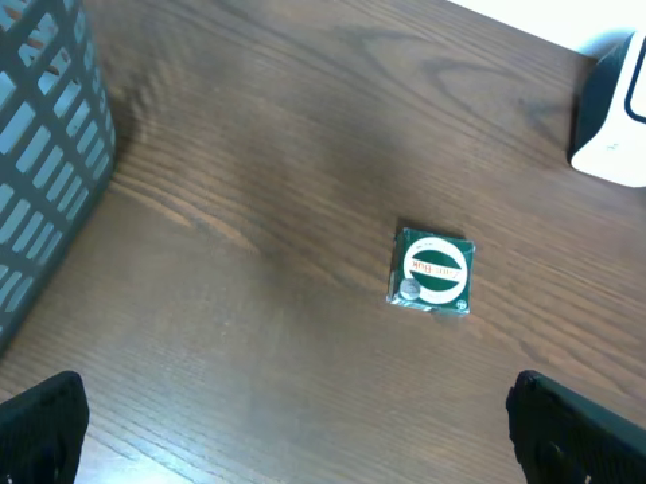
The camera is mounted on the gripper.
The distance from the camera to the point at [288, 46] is 443 millimeters.
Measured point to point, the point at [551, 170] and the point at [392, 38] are 213 millimeters apart.
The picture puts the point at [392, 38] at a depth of 468 millimeters.
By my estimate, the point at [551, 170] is 454 millimeters from the camera.
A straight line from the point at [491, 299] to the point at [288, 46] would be 315 millimeters long.
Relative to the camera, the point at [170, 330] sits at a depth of 345 millimeters.
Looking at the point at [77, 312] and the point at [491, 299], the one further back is the point at [491, 299].
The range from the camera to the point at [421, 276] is 368 millimeters.
